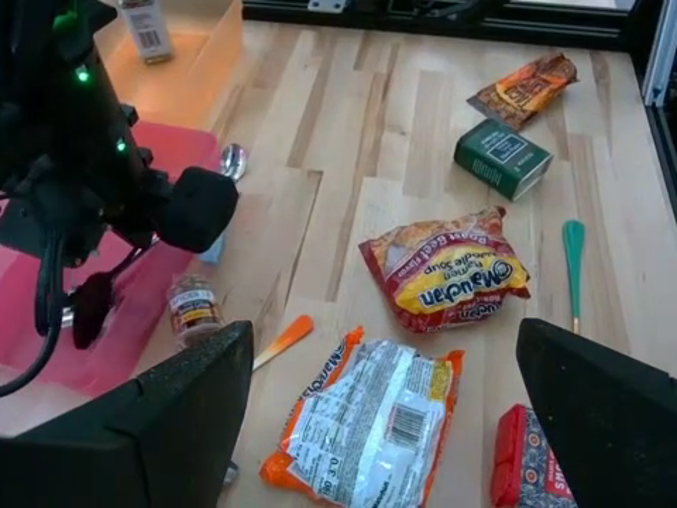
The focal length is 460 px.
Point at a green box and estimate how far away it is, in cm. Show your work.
Position in the image: (502, 154)
Endpoints: (466, 132), (537, 182)
Size in the image = sqrt((537 - 466)^2 + (182 - 132)^2) = 87 px
Physical size ≈ 8.9 cm
Depth = focal length * physical size / size in the image = 460 * 8.9 / 87 = 47.1 cm
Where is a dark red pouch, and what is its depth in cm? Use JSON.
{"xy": [522, 83], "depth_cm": 54.7}
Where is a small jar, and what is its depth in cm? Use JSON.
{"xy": [191, 302], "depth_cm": 36.6}
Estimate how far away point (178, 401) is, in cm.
6.9
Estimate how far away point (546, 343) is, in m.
0.09
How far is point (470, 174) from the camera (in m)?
0.49
